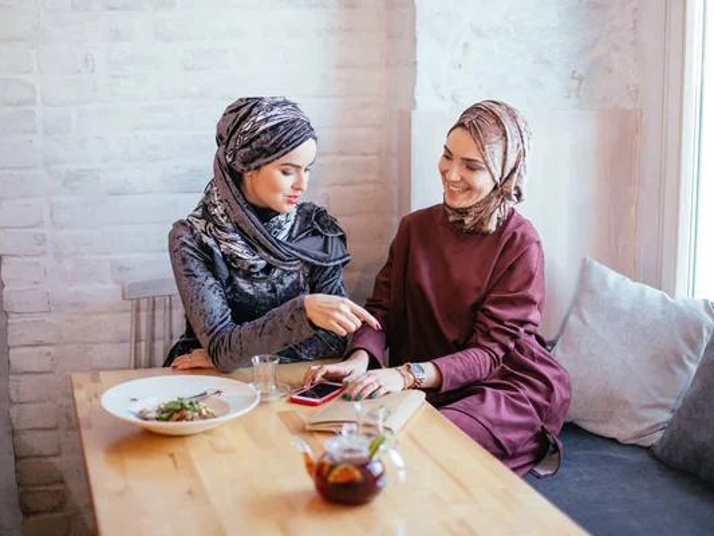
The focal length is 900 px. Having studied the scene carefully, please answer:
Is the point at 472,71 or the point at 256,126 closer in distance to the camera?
the point at 256,126

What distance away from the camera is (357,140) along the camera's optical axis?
2850mm

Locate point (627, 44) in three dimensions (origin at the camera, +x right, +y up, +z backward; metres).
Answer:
(0.83, 0.69, -2.76)

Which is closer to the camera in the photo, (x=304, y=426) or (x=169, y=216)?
(x=304, y=426)

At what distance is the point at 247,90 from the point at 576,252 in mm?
1130

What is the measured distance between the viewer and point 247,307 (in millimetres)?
2321

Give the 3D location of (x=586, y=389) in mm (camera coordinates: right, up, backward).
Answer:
(610, -323, -2392)

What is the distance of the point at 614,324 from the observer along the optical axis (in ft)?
7.98

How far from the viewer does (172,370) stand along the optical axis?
2193mm

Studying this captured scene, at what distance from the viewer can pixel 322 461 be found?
1387mm

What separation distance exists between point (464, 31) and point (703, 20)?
674 millimetres

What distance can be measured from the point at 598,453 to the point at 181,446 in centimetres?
109

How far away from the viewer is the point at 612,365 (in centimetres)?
238

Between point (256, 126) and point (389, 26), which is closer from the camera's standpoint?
point (256, 126)

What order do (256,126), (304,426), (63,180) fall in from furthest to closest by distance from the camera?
(63,180) → (256,126) → (304,426)

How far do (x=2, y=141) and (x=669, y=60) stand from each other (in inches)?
76.8

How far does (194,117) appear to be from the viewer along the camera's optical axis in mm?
2695

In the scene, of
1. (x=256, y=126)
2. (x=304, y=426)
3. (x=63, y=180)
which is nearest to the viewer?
(x=304, y=426)

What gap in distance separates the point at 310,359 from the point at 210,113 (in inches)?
33.2

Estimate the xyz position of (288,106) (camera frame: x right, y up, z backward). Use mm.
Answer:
(-173, 408, -2274)

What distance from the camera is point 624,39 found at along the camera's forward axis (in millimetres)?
2763

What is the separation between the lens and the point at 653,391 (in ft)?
7.55

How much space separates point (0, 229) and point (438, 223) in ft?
4.19
